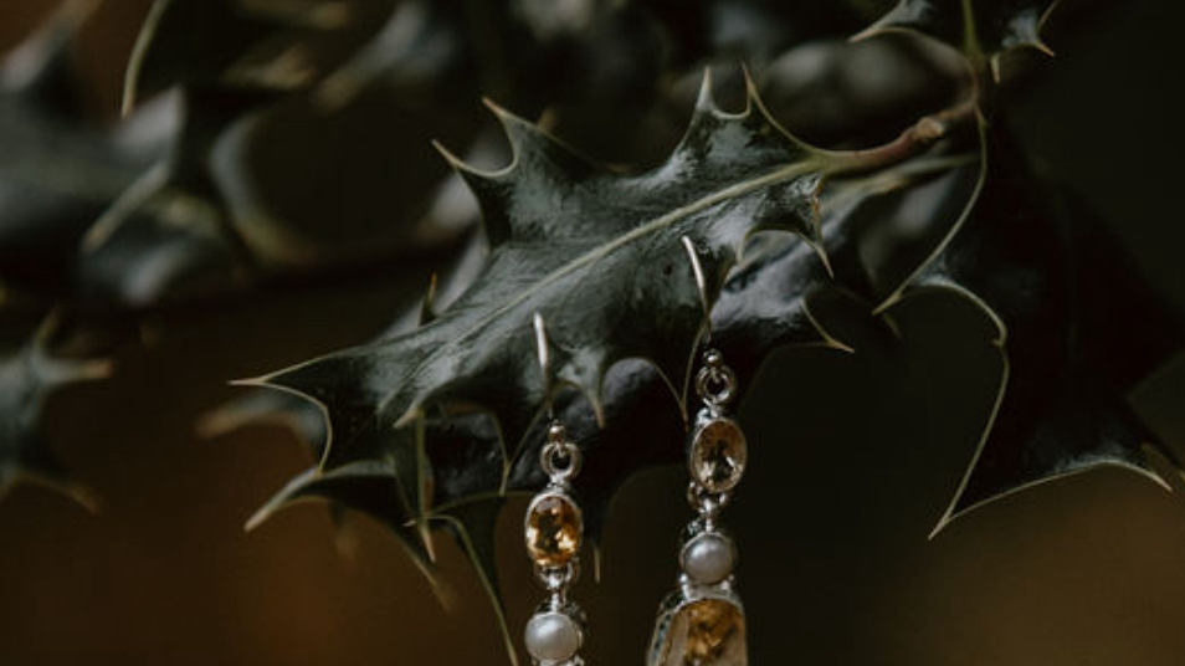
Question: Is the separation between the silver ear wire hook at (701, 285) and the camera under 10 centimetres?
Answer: no

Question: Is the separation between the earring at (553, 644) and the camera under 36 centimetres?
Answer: yes

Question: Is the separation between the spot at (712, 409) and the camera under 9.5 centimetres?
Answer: no

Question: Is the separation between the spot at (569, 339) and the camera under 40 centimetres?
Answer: yes

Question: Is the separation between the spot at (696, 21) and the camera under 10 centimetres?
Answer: no

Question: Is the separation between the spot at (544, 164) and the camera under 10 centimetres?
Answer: no

